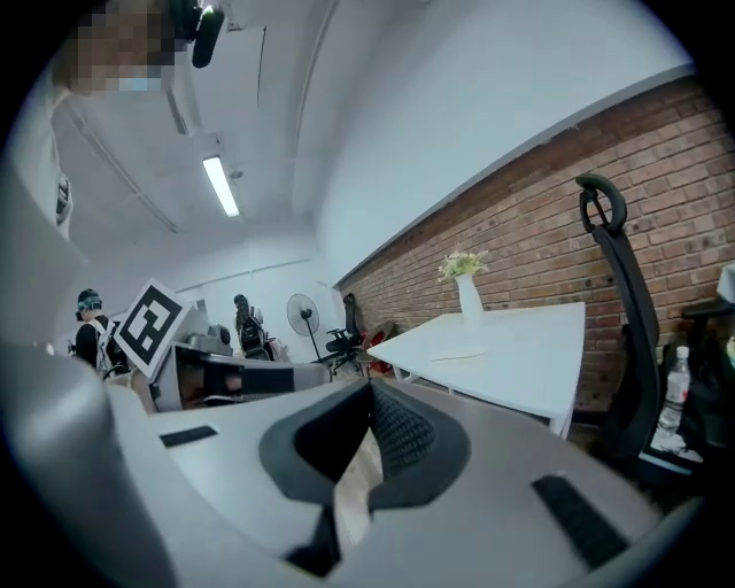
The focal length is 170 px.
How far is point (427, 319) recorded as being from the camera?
147.2 centimetres

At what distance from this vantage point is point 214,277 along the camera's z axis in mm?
2837

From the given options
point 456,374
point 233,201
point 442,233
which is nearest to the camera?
point 456,374

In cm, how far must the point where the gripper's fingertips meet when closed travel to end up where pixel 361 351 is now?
273.7

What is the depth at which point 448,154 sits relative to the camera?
0.755m

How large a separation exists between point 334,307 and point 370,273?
62.20 inches

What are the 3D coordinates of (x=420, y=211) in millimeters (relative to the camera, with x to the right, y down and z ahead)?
(350, -532, 1065)

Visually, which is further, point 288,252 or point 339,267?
point 288,252

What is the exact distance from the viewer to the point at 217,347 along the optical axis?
0.455 ft

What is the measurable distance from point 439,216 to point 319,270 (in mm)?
2914

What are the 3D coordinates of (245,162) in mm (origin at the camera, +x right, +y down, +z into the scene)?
(-1738, -1827, 1791)

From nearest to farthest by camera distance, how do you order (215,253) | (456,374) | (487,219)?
(456,374), (487,219), (215,253)

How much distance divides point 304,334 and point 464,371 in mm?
3162

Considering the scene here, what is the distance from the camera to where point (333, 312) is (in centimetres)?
350.4

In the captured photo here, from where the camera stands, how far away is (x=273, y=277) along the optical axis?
3259mm

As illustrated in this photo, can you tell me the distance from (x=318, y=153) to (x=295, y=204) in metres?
1.408

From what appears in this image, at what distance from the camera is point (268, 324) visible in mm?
3061

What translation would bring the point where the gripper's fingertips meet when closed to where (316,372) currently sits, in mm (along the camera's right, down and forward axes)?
(-33, 10, 18)

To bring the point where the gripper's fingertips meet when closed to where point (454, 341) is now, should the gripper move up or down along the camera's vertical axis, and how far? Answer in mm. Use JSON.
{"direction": "down", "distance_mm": 138}

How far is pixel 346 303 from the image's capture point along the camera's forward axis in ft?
9.981

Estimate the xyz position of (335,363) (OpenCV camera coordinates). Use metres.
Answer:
(-0.599, 1.328, 3.033)

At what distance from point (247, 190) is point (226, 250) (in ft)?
4.688

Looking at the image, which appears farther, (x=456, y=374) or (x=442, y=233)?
(x=442, y=233)

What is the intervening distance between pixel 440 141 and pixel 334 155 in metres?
1.755

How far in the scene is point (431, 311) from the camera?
4.635 feet

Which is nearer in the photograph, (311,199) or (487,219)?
(487,219)

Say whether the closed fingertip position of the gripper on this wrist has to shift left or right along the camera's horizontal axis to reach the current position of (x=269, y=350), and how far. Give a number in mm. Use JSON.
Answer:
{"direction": "left", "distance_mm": 1321}
